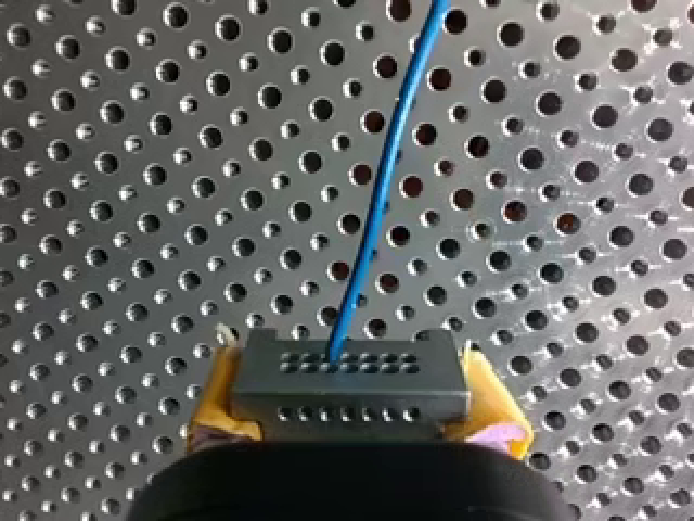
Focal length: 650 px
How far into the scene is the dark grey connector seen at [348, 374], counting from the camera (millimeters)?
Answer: 115 millimeters
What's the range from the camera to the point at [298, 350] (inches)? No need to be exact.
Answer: 5 inches
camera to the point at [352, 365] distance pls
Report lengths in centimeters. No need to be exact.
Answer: 12 centimeters
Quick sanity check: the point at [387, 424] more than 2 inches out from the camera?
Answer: Yes
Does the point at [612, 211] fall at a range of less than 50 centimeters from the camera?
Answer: Yes
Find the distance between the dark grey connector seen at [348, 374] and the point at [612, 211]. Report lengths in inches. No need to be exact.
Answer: 7 inches
